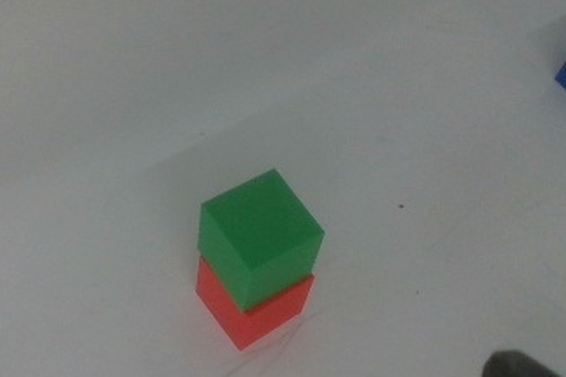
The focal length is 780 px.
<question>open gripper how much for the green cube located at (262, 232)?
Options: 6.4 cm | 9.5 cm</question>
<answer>6.4 cm</answer>
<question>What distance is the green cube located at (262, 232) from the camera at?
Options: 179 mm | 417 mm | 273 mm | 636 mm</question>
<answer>417 mm</answer>
